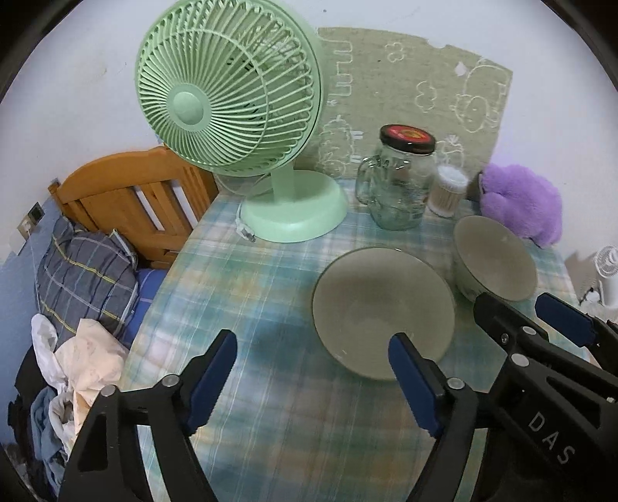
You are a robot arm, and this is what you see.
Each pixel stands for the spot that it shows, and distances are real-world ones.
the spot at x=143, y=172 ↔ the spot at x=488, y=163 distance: 748 millimetres.
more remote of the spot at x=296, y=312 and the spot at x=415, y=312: The spot at x=296, y=312.
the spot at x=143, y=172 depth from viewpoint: 438 millimetres.
